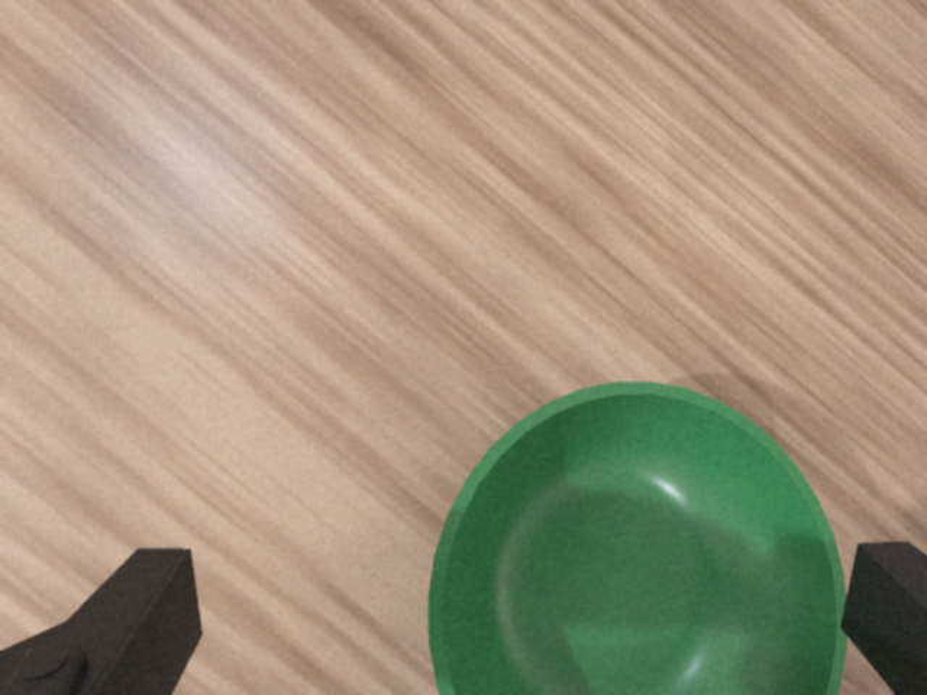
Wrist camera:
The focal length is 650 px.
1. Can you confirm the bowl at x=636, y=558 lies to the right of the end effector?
Yes.
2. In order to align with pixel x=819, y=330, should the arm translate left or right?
Right.
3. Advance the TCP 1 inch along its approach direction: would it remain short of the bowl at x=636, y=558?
Yes.
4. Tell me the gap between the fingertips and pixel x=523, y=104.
5.6 inches.
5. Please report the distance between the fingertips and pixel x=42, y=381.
5.0 inches.
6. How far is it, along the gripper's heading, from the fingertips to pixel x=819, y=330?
4.0 inches.
